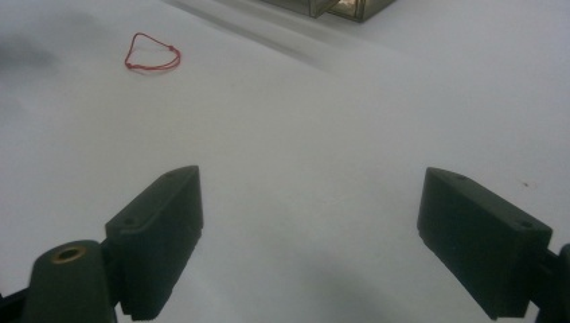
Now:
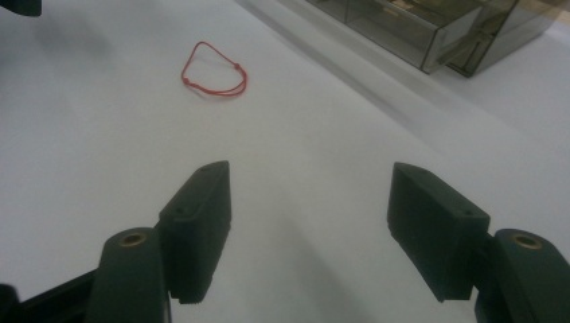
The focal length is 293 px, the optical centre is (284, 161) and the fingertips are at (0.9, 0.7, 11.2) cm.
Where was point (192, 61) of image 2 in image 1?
[132, 50]
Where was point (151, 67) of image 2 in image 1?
[97, 61]
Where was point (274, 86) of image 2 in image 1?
[204, 56]
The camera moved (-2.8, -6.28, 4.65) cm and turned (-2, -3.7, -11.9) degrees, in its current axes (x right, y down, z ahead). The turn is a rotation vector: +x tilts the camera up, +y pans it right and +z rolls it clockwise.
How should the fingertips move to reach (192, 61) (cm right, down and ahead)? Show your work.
Same point in image 1: (132, 50)
Lens distortion: small
Corrected for the turn = (132, 50) rotated by (2, 3.7, 11.9) degrees = (180, 15)
Disparity in y = 15 − 61 = -46 px
Pixels from centre = 15 − 161 = -146 px
Depth = (focal length × move down − pixels from centre × move ahead) / disparity = (293 × (-6.28) − (-146) × 4.65) / (-46) = (-1840.04 − (-678.9)) / (-46) = -1161.14 / (-46) = 25.2 cm
Right of the camera = (x − centre x) × depth / focal length = (192 − 284) × 25.2 / 293 = -7.9 cm
Down from the camera = (y − centre y) × depth / focal length = (61 − 161) × 25.2 / 293 = -8.6 cm
From the fingertips = (right, down, depth) − fingertips = (-7.9, -8.6, 25.2) − (0.9, 0.7, 11.2) = (-8.8, -9.3, 14.0) cm
Between the fingers? no
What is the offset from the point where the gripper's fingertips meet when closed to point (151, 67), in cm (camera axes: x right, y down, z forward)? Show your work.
Same point in image 1: (97, 61)
Lens distortion: small
Corrected for the turn = (97, 61) rotated by (2, 3.7, 11.9) degrees = (145, 19)
Disparity in y = 19 − 67 = -48 px
Pixels from centre = 19 − 161 = -142 px
Depth = (focal length × move down − pixels from centre × move ahead) / disparity = (293 × (-6.28) − (-142) × 4.65) / (-48) = (-1840.04 − (-660.3)) / (-48) = -1179.74 / (-48) = 24.6 cm
Right of the camera = (x − centre x) × depth / focal length = (151 − 284) × 24.6 / 293 = -11.2 cm
Down from the camera = (y − centre y) × depth / focal length = (67 − 161) × 24.6 / 293 = -7.9 cm
From the fingertips = (right, down, depth) − fingertips = (-11.2, -7.9, 24.6) − (0.9, 0.7, 11.2) = (-12.1, -8.6, 13.4) cm
Between the fingers? no
